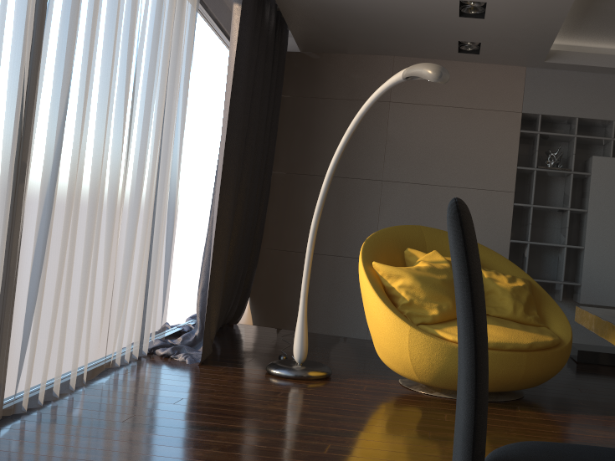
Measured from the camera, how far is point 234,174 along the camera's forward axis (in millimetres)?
5042

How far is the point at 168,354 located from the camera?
487 centimetres

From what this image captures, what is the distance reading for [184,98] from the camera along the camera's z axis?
507 cm

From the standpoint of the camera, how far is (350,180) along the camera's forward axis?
652 centimetres

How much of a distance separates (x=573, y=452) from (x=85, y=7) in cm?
294

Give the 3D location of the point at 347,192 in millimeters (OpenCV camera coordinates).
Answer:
(357, -333, 6521)

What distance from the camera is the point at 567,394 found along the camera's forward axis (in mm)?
4564

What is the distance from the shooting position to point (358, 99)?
6516 mm

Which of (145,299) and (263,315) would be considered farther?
(263,315)

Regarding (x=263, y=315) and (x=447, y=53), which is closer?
(x=447, y=53)

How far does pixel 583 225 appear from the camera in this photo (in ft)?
20.4

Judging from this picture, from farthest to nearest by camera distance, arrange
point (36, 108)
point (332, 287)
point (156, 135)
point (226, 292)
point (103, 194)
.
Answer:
point (332, 287)
point (226, 292)
point (156, 135)
point (103, 194)
point (36, 108)

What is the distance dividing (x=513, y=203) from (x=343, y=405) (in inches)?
119

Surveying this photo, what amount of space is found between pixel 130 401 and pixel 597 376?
3474 millimetres

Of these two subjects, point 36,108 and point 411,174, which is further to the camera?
point 411,174

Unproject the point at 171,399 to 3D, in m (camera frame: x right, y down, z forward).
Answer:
(-0.66, 0.83, 3.77)

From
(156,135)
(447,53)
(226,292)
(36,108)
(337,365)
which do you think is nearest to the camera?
(36,108)

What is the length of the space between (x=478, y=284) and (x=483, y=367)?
13 centimetres

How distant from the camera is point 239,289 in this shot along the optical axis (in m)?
6.32

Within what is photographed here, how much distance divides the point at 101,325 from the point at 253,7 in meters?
2.35

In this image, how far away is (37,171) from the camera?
3.23 meters

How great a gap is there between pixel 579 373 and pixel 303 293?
234cm

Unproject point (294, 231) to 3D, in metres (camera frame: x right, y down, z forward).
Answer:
(-0.11, 0.01, 6.68)
